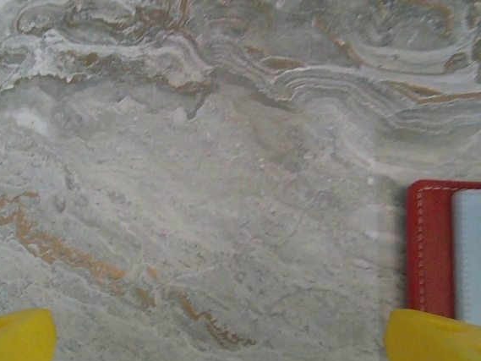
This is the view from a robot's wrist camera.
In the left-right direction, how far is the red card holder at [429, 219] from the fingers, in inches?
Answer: 2.9 in to the right.
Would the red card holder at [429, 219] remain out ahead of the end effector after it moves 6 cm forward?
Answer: Nope.
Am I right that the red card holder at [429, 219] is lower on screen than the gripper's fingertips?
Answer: Nope.
